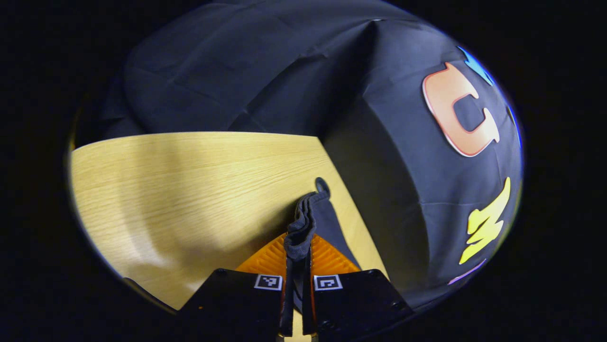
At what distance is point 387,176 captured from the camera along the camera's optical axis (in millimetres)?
337

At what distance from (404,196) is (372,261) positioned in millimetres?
222

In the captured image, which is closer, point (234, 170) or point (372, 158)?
point (234, 170)

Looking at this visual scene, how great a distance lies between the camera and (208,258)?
8.7 centimetres

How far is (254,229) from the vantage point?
140 millimetres

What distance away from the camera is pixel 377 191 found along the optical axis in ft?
1.20

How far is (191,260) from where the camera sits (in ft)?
0.25

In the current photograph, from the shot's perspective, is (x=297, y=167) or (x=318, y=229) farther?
(x=297, y=167)

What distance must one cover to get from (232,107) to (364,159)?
1.396 feet

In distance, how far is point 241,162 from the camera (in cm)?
17.4

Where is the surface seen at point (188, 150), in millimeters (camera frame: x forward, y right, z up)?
(125, -121, 28)

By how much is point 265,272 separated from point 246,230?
2.61 inches

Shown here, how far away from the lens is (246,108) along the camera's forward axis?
1.367 ft

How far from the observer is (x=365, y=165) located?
0.37 meters

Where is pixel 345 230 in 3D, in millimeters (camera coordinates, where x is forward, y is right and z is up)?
(289, 88, -133)

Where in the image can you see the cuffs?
(303, 223)

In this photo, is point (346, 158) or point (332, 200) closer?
point (332, 200)

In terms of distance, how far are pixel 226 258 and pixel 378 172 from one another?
368mm
